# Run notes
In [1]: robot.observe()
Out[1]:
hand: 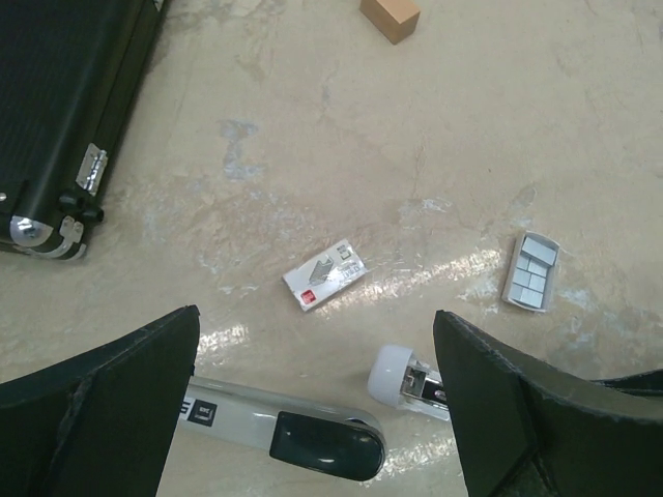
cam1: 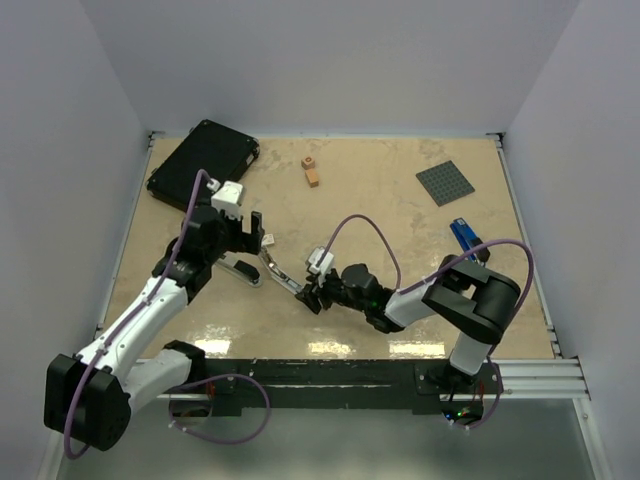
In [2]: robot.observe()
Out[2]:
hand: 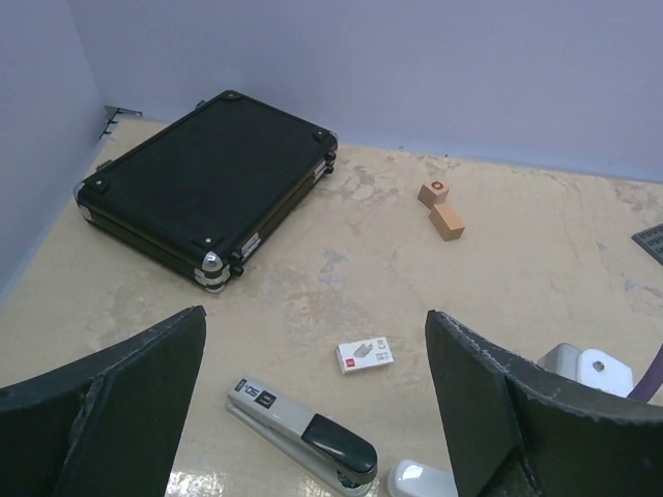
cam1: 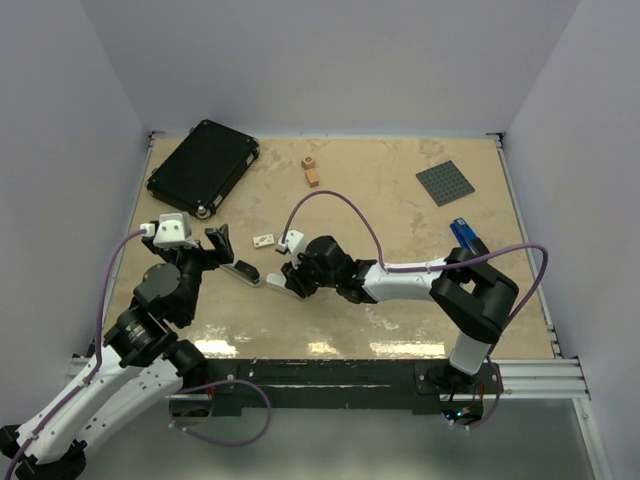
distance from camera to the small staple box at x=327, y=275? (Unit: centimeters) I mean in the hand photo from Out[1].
28.8
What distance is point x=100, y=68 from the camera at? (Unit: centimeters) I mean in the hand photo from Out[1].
27.6
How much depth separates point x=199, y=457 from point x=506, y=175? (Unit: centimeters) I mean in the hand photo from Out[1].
6.8
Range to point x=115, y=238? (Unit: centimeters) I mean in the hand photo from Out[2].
49.3
